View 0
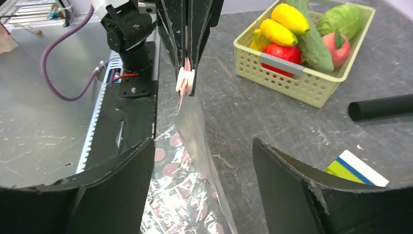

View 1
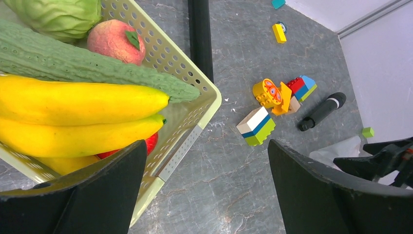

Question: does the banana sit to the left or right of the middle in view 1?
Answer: left

